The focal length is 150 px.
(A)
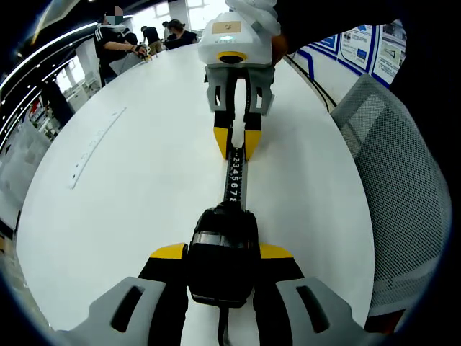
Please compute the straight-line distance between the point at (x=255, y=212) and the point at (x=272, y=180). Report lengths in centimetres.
5 centimeters

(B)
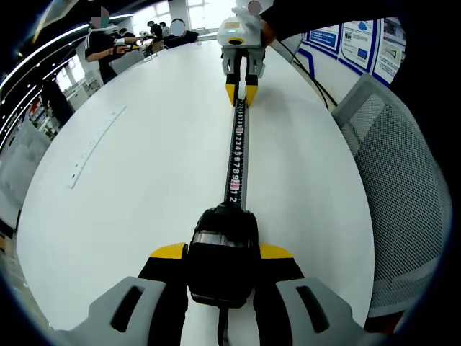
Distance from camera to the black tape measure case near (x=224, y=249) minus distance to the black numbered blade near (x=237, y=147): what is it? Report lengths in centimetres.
-14 centimeters

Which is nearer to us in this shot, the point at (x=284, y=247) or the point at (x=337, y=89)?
the point at (x=284, y=247)

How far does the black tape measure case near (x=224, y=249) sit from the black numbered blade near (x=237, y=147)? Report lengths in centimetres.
17 centimeters

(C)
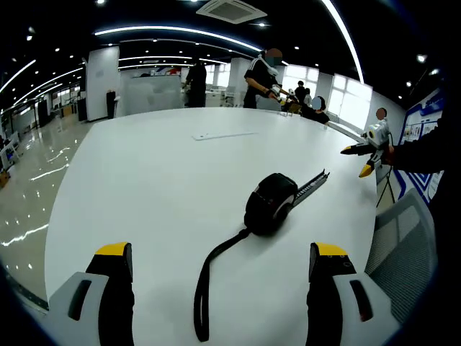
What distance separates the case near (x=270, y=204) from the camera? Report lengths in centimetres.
18 centimeters

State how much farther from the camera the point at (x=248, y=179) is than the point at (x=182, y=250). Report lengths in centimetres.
16 centimeters

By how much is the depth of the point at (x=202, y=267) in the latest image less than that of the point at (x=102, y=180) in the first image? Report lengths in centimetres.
5 centimeters

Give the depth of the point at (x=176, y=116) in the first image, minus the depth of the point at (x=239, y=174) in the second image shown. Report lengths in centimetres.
10 centimeters

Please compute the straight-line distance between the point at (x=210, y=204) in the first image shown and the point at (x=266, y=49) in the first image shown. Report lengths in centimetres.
18 centimeters

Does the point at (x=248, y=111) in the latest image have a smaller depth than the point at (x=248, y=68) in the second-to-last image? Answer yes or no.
no

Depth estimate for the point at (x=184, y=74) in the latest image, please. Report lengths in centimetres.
540 centimeters

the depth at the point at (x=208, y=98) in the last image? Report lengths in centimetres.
316 centimeters

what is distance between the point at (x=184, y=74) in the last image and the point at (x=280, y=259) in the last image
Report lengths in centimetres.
710 centimeters

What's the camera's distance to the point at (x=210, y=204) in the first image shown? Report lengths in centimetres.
19 centimeters

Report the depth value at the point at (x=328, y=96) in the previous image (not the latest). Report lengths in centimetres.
191 centimeters

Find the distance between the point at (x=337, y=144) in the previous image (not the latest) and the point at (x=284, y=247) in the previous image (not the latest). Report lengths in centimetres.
23 centimeters

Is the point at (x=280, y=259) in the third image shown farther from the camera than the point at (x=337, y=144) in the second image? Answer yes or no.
no

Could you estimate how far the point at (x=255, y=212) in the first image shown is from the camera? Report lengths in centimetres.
18 centimeters

